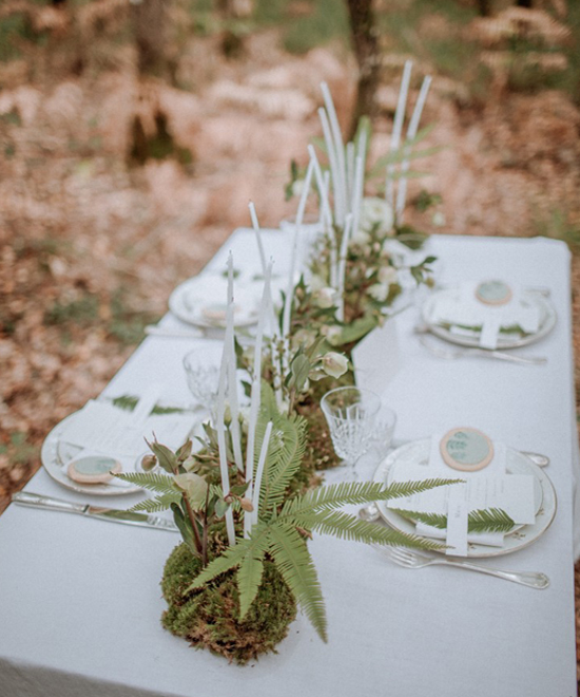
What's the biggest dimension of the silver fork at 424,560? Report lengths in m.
0.214

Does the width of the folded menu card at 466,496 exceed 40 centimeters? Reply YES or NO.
NO

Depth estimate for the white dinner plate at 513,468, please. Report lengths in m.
1.368

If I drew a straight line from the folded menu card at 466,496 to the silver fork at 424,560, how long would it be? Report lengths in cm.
11.1

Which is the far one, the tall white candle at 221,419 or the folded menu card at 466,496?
folded menu card

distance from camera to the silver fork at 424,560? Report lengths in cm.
125.1

